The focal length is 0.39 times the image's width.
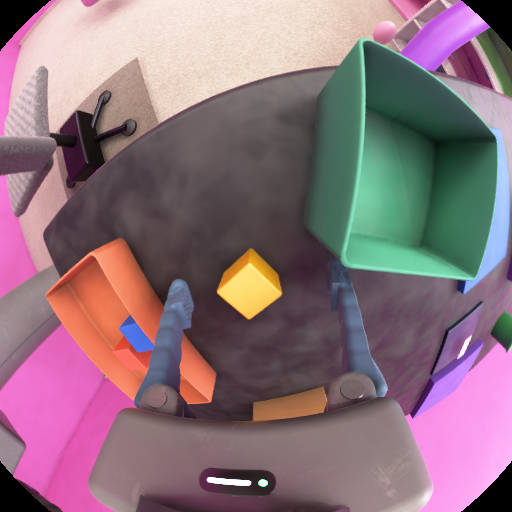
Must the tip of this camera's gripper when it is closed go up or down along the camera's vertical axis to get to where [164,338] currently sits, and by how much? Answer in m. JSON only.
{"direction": "down", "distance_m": 0.023}

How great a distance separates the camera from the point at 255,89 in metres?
0.130

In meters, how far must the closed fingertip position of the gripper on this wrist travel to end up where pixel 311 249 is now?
0.060

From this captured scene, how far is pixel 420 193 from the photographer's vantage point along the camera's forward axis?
15.3 cm

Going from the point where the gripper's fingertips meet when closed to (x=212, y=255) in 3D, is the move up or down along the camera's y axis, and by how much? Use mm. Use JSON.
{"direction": "up", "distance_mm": 26}

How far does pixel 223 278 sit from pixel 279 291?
0.050 metres

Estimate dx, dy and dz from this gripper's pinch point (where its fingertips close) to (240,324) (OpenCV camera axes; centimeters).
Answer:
(-1.8, 5.1, 3.6)

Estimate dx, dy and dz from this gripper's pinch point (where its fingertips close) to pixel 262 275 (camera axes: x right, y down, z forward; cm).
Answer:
(0.4, -1.1, -2.7)

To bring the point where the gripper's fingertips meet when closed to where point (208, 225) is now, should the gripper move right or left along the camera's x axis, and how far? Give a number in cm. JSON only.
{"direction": "left", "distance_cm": 4.4}

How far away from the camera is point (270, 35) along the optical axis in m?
0.574

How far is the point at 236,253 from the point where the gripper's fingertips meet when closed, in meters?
0.034

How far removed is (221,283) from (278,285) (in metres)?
0.047

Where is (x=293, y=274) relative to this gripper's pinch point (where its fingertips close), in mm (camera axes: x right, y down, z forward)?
(35, -8, 14)

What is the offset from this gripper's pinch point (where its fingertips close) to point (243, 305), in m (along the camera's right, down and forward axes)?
(-0.011, 0.015, -0.018)

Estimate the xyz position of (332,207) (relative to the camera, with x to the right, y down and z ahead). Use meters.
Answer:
(0.042, -0.026, 0.100)

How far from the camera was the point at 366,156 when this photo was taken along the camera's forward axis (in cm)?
14.5

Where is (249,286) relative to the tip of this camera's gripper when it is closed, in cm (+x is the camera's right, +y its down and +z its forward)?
(-0.6, -0.2, -2.4)

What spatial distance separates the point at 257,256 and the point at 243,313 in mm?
51

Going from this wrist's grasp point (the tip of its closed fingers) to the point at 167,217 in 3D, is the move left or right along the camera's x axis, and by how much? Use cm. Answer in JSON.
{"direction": "left", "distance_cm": 8.4}

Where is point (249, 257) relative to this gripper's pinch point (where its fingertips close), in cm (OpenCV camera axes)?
(-0.6, -2.4, -1.8)
